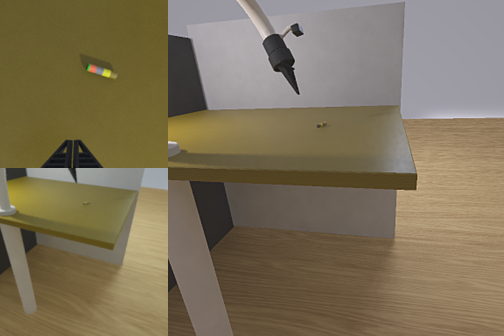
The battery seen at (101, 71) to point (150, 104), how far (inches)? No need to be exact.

~3 inches

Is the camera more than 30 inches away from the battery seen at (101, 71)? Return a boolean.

false

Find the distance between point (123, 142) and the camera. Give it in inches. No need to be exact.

~11 inches

